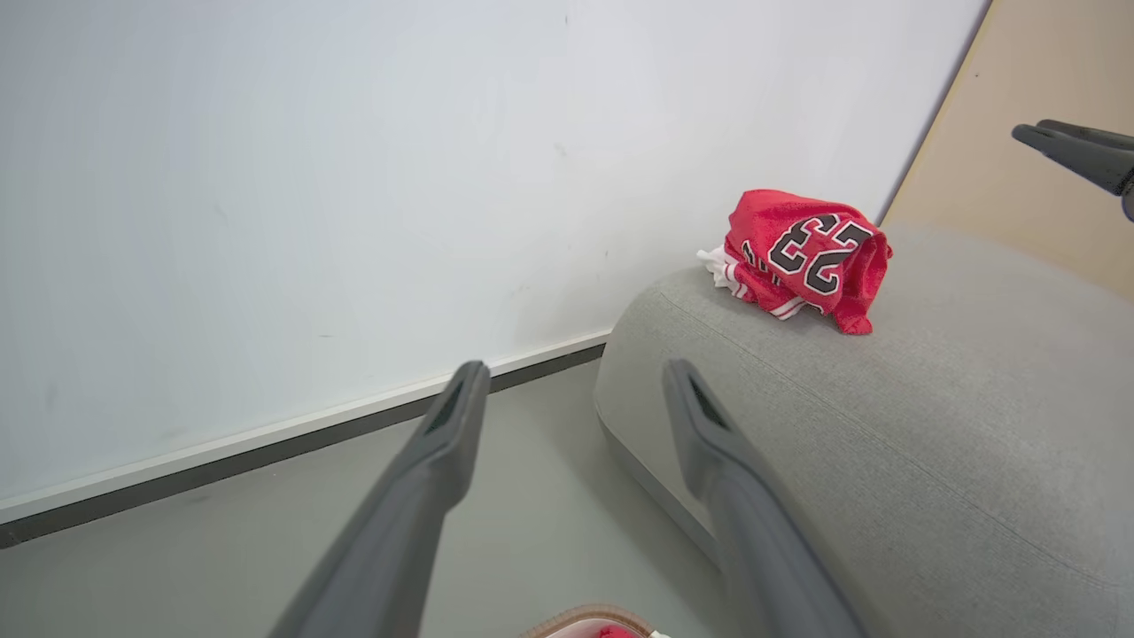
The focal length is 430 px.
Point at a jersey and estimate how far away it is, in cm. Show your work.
Pixel: (806, 252)
Edges: (782, 319), (807, 198)
Size in pixels = sqrt((807 - 782)^2 + (319 - 198)^2) = 124 px
Physical size ≈ 13.3 cm
Distance = focal length * physical size / size in pixels = 430 * 13.3 / 124 = 46.1 cm
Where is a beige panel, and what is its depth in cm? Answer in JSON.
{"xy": [1020, 89], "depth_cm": 101.6}
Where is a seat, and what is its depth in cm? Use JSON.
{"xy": [929, 425], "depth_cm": 37.3}
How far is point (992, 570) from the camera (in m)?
0.312
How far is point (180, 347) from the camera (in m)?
0.474
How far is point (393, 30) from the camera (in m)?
0.439
